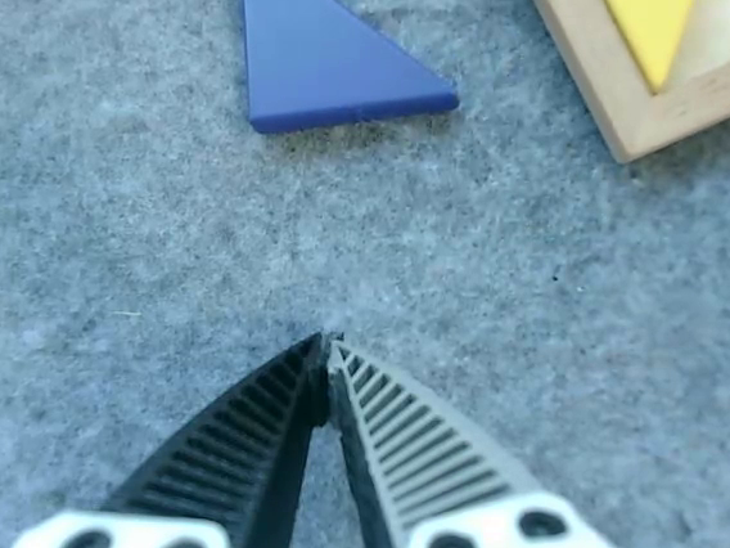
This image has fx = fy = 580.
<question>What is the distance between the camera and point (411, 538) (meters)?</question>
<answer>0.073m</answer>
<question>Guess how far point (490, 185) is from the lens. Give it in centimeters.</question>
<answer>13.0cm</answer>
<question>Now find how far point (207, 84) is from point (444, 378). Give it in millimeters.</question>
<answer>91mm</answer>
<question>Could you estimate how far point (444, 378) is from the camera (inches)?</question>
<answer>5.1in</answer>
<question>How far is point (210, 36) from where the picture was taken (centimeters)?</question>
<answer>14.3cm</answer>
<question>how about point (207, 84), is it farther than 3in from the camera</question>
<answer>Yes</answer>
